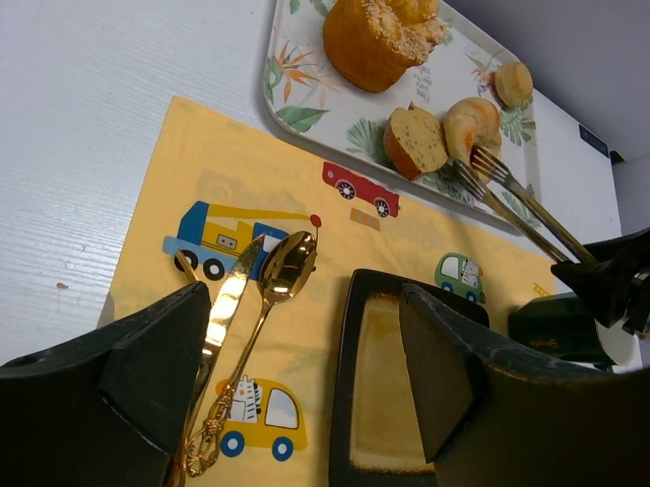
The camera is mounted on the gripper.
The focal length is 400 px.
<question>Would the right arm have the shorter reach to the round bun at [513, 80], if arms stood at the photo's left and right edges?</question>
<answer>yes</answer>
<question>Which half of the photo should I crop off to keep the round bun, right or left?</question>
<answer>left</answer>
